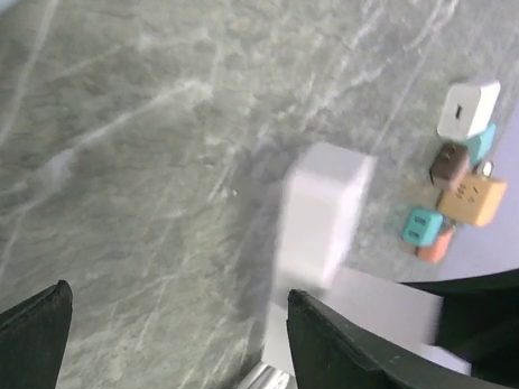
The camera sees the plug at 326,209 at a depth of 0.214 m.
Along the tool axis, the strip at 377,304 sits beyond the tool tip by 0.044 m.
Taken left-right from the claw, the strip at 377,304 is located 0.102 m to the right.
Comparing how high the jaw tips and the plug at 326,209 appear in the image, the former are lower.
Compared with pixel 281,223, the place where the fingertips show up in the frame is lower.
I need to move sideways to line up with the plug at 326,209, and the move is 0.069 m to the right.
